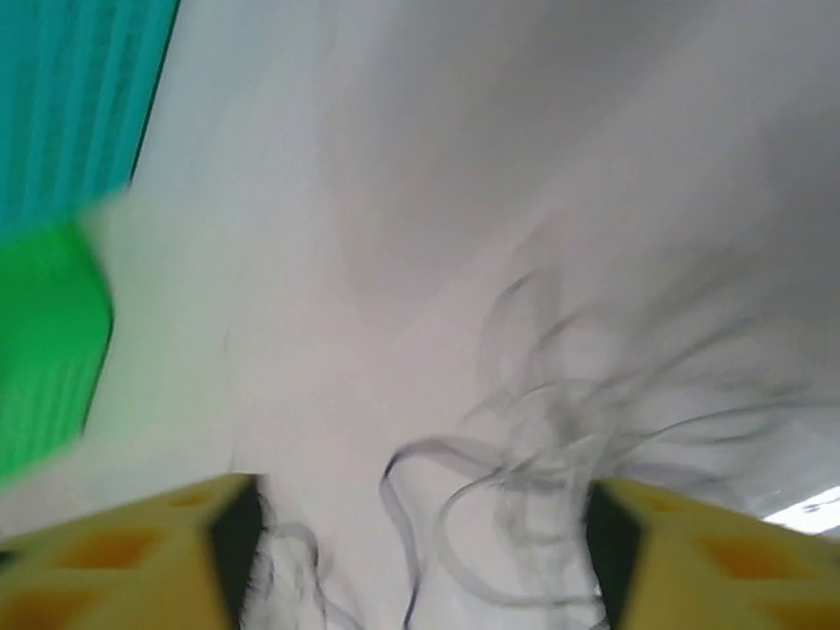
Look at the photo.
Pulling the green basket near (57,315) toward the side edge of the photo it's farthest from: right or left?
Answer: right
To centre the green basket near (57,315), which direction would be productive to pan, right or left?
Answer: left
